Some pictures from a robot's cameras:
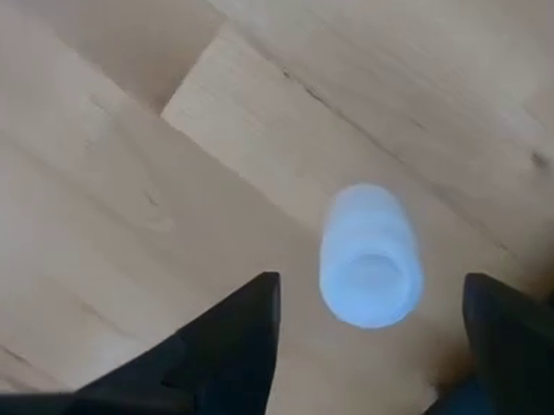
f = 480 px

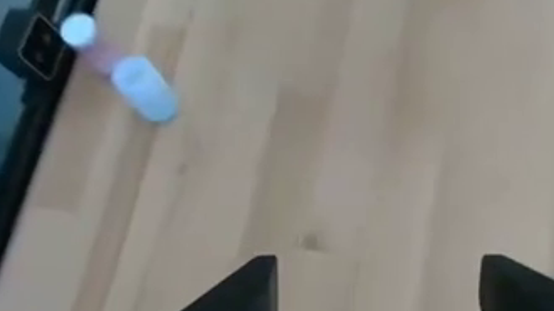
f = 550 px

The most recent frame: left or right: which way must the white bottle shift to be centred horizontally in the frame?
Right.
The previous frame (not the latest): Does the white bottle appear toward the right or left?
Right.
